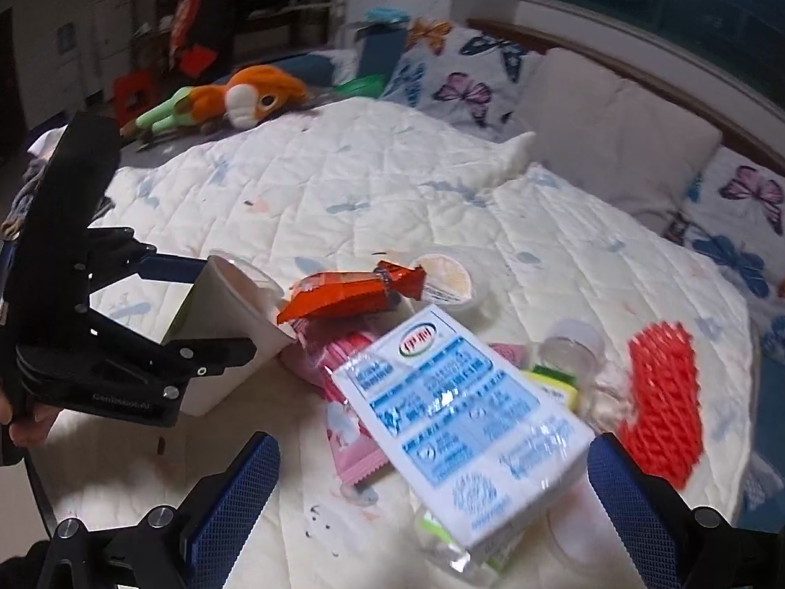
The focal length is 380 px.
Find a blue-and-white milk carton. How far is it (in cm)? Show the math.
Location: (462, 418)
Edge pixels: (399, 473), (533, 381)
Apparent span = √((533 - 399)² + (473 - 381)²) = 163 px
True span ≈ 6.2 cm
Depth = focal length × true span / apparent span = 380 × 6.2 / 163 = 14.5 cm
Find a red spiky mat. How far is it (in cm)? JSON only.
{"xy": [666, 394], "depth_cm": 18.9}
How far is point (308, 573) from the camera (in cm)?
17.0
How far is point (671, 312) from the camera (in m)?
0.348
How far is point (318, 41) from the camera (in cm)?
155.8
